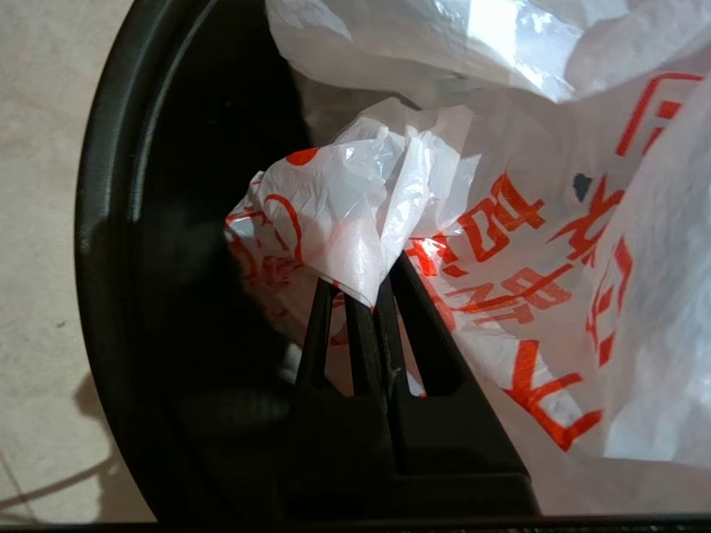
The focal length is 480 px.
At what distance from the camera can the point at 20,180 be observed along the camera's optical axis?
33.8cm

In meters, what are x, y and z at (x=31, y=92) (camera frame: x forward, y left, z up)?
(0.344, 0.245, 0.131)

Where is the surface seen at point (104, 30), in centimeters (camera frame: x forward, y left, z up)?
(36.2, 19.7, 18.5)

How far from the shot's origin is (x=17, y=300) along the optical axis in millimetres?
333

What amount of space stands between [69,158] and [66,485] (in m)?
0.243

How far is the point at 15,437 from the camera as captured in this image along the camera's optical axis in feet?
1.070

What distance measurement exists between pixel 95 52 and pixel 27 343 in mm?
228

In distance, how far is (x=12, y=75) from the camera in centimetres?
34.1

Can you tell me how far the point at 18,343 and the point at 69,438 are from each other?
3.13 inches

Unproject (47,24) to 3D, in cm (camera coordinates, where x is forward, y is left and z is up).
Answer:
(35.1, 23.6, 18.6)

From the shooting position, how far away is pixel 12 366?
0.329 meters

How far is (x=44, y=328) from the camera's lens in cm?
33.7

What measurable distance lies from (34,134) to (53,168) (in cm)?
2.9

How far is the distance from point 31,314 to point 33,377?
0.046 meters

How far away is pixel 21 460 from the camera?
1.070ft

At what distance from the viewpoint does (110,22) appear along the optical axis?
1.203 ft

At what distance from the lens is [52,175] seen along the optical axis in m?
0.345
